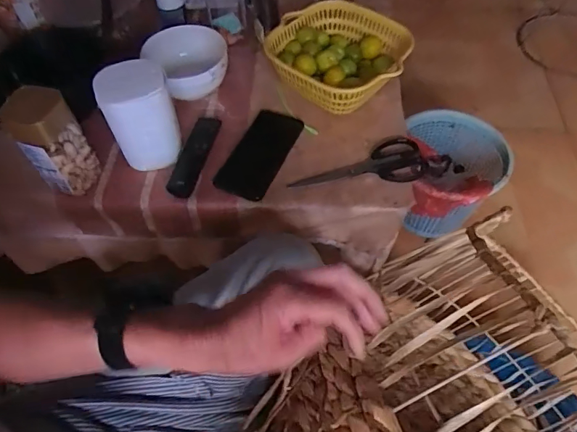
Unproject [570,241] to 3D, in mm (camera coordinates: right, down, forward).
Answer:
(674, 61, 1066)

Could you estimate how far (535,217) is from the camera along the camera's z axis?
106.0 cm

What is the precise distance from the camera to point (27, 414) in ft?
1.299

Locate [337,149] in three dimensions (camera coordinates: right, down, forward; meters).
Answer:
(0.075, -0.102, 0.679)

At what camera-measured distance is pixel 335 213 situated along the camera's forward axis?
0.617m

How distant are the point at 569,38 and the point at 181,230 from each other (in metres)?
1.394

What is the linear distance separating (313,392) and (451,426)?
5.63 inches

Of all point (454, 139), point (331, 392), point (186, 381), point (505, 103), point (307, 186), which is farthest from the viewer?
point (505, 103)

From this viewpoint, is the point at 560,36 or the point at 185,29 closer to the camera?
the point at 185,29

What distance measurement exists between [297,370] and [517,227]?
0.789 m

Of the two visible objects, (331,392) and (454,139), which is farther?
(454,139)

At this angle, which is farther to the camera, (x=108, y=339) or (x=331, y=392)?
(x=331, y=392)

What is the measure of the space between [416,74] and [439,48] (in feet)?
0.439

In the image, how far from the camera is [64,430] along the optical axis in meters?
0.405

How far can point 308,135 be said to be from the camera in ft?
2.242

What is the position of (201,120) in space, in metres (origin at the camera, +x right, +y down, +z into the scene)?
(-0.137, -0.150, 0.695)

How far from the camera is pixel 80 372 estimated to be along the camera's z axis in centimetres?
38.7

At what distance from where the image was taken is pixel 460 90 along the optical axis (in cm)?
140.6

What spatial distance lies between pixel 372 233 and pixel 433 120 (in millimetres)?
482

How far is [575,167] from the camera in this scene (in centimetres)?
118.9

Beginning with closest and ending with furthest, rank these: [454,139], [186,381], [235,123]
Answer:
[186,381]
[235,123]
[454,139]

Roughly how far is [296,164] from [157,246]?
0.258 meters

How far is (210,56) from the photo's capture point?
744 millimetres
